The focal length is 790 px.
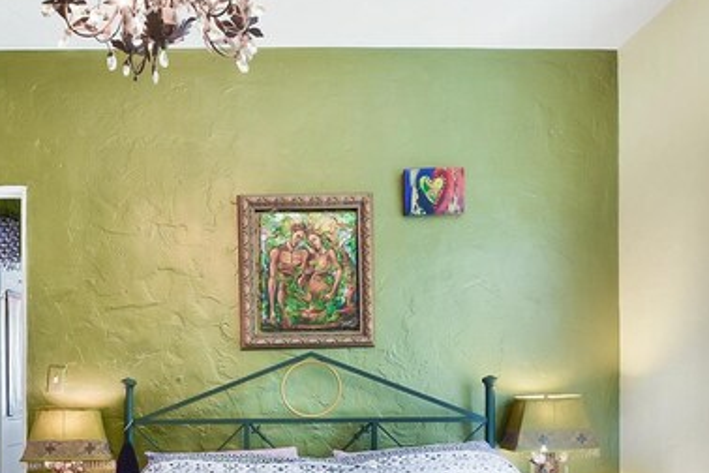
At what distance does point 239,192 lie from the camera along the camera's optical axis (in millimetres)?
3668

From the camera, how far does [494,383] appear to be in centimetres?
355

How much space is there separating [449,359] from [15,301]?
3.54 m

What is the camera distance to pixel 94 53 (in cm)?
374

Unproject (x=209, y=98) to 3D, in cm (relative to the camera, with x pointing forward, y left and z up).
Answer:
(372, 67, 63)

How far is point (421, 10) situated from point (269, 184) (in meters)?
1.02

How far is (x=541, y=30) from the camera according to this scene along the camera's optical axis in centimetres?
362

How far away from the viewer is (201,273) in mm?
3623

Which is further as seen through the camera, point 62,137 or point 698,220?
point 62,137

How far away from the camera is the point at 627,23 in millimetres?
3546

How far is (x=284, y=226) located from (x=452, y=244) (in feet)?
2.58

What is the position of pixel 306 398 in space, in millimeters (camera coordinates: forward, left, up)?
(3560, 217, -740)

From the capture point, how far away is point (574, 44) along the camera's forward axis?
3.77 metres

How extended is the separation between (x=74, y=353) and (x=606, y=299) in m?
2.47

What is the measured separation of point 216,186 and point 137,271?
53 centimetres

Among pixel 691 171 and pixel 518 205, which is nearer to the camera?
pixel 691 171

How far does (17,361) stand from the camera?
18.4 ft

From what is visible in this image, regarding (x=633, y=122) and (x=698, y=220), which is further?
(x=633, y=122)

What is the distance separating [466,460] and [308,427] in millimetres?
841

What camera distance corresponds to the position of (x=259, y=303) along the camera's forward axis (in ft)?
11.8

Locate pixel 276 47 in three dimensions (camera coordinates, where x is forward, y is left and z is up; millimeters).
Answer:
(3746, 359, 866)
